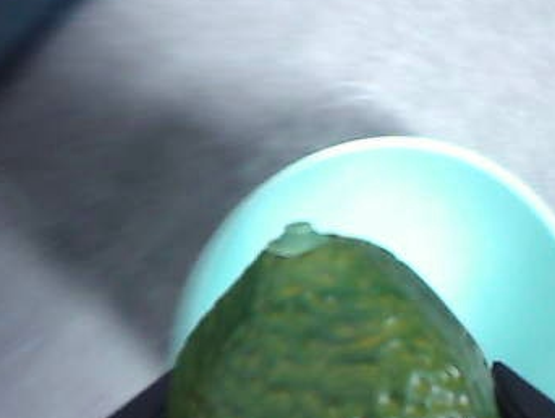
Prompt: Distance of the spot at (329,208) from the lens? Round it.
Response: 26 centimetres

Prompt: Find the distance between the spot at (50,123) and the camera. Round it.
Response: 25 centimetres

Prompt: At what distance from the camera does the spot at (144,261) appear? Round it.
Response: 25 centimetres

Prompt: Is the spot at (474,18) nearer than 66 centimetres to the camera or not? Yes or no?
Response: Yes

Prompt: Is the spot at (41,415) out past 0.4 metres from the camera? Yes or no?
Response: No

